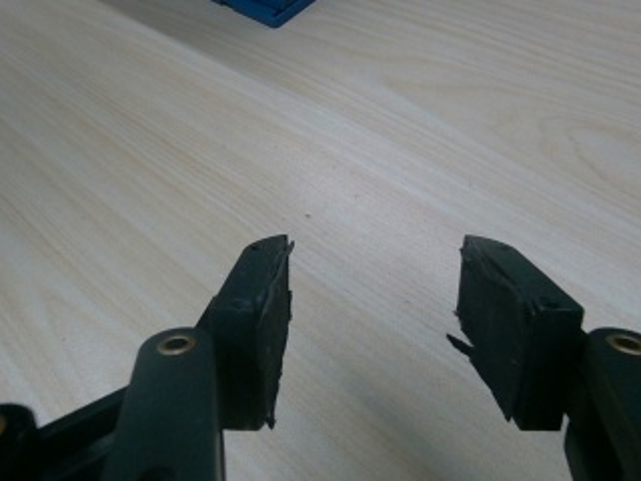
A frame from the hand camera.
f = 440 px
distance the spot at pixel 51,435 and the spot at pixel 127,129
Answer in inches. Reply in plain English.
About 7.6 in, straight-line.
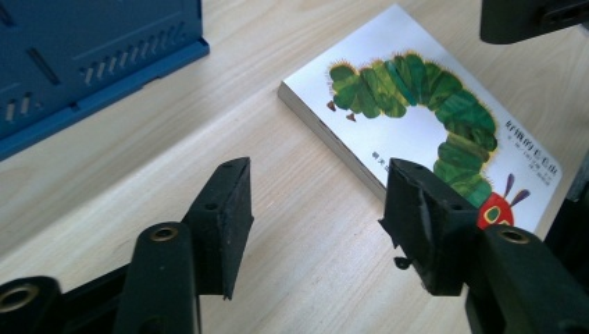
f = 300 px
distance the spot at pixel 114,78 and the spot at pixel 421,157
Answer in inches. Reply in plain English.
About 7.3 in, straight-line.
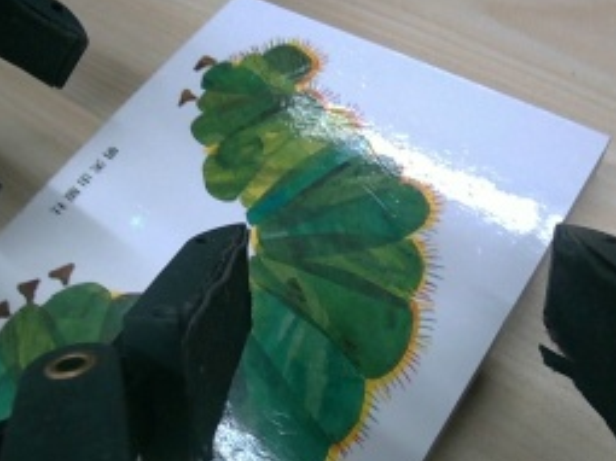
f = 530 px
distance the spot at pixel 35,331 and the spot at pixel 539,56
Answer in inches. Reply in plain English.
About 6.5 in, straight-line.
